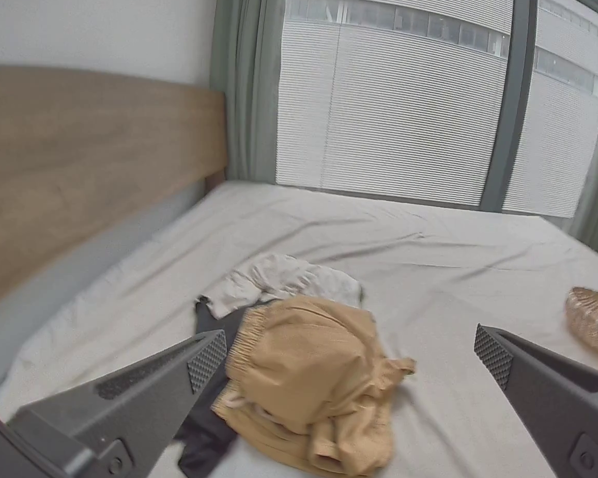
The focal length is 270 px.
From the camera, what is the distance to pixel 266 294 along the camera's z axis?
576mm

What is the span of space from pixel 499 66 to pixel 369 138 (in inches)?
36.36

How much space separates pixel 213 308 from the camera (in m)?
0.524

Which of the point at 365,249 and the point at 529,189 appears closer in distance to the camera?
the point at 365,249

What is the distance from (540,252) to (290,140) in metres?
1.364

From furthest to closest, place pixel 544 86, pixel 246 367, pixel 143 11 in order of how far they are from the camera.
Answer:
pixel 544 86 > pixel 143 11 > pixel 246 367

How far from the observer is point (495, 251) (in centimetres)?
86.6

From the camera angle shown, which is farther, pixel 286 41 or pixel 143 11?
pixel 286 41

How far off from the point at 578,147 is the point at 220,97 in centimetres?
218.4

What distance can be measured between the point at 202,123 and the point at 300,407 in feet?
3.642

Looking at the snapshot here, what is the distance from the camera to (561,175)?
1.162 meters

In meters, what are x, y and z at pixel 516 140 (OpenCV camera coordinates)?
(1.233, -0.537, 1.140)

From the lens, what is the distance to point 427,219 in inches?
44.80

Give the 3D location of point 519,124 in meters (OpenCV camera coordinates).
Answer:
(1.243, -0.625, 1.097)

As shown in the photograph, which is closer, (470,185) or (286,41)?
(286,41)

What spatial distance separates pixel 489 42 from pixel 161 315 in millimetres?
1917

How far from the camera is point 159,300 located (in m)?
0.566

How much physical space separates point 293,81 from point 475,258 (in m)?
1.227

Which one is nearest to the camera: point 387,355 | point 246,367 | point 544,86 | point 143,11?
point 246,367

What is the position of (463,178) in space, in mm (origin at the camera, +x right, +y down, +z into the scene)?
(981, -345, 1377)

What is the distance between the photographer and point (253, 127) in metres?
1.279

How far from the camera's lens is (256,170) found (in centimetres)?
140.0

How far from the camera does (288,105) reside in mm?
1333
